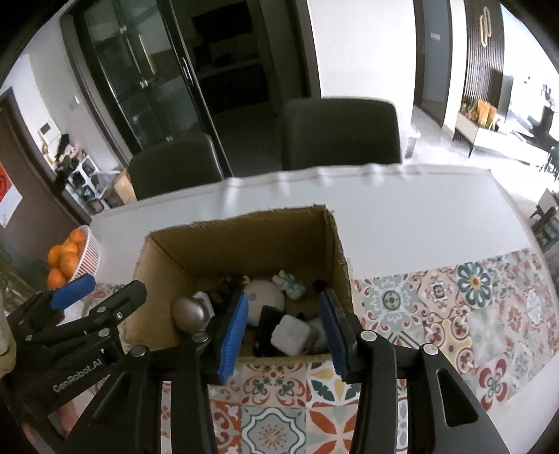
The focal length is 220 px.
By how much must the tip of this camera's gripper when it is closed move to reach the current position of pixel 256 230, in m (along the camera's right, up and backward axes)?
(-0.031, 0.048, -0.118)

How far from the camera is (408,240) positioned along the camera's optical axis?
34.7 cm

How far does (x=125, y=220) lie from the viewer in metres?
0.544

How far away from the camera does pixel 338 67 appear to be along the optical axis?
0.859 metres

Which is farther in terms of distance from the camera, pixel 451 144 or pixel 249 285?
pixel 451 144

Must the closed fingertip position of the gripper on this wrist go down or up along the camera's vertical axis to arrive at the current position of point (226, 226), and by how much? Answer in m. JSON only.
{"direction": "up", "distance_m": 0.053}

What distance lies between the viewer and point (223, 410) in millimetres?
235

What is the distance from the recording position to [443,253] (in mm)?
316

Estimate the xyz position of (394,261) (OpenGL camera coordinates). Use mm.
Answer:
(190, -35, -330)

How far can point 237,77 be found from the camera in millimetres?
2194

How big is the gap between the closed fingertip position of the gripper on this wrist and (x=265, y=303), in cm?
16.8

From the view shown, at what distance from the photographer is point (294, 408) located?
0.228 m

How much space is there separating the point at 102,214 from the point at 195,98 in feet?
3.112

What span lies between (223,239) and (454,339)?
37.6 cm

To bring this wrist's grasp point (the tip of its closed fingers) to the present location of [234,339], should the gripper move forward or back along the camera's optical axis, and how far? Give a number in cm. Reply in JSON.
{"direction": "back", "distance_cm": 4.3}

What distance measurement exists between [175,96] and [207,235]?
140.3 centimetres

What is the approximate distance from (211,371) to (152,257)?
0.238 metres

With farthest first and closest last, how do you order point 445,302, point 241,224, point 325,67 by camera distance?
1. point 325,67
2. point 445,302
3. point 241,224

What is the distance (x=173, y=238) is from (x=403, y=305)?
0.344 metres

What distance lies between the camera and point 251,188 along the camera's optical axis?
1.647ft

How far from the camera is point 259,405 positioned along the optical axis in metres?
0.235

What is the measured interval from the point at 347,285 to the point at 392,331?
0.574 ft

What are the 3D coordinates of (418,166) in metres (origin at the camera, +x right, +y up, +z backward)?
(0.355, 0.195, -0.458)

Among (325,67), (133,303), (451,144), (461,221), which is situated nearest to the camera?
(133,303)

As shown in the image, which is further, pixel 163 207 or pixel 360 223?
pixel 163 207

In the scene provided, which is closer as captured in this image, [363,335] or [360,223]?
[363,335]

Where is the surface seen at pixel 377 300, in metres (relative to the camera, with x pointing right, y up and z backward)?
(0.146, -0.091, -0.299)
